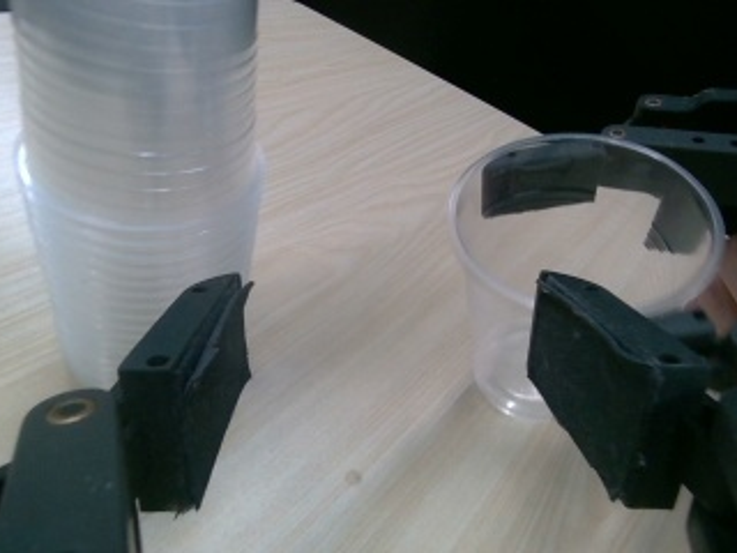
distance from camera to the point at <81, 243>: 13.2 cm
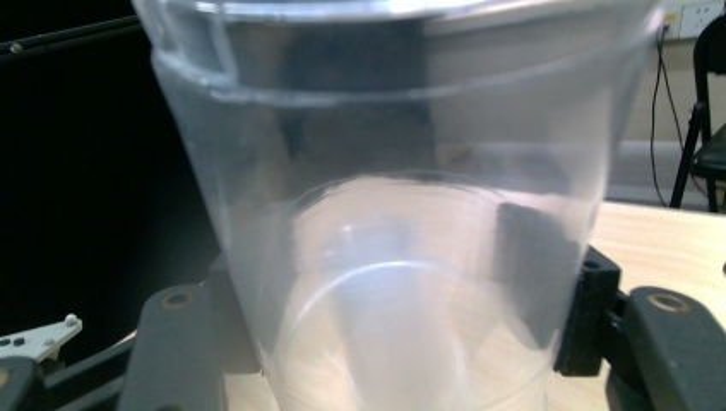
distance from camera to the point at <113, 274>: 109.1 cm
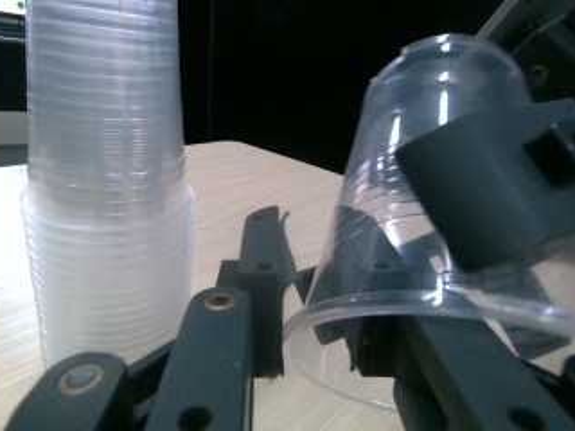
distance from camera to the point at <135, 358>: 16.9 cm
